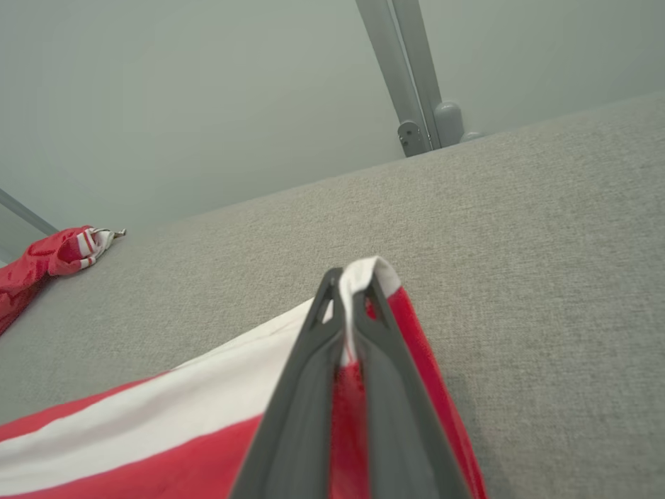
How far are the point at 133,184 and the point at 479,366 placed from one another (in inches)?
32.36

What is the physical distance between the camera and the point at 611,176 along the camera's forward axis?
19.4cm

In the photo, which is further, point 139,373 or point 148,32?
point 148,32

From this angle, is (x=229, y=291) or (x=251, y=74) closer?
(x=229, y=291)

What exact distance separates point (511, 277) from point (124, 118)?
712 millimetres

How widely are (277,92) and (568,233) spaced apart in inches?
19.54

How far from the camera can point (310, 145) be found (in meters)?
0.625

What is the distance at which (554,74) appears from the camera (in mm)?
475

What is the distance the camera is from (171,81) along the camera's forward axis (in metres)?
0.571

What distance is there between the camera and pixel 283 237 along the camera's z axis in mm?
288

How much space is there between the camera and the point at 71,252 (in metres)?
0.419

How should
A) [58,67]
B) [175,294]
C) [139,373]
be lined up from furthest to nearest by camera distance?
[58,67]
[175,294]
[139,373]

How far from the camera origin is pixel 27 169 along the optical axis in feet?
2.574

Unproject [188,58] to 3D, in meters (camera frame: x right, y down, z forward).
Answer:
(-0.222, -0.295, 0.537)

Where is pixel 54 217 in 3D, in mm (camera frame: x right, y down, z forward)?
(-734, -83, 915)

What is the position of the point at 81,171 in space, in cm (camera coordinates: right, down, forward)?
(-55.4, -17.1, 76.7)

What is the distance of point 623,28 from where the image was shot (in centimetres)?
41.6

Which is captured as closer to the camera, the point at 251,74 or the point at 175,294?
the point at 175,294

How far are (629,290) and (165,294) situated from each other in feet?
1.039

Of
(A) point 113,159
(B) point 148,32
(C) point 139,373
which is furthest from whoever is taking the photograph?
(A) point 113,159

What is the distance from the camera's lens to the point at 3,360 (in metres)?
0.374

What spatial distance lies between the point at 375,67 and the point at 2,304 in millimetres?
571

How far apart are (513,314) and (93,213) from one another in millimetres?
999
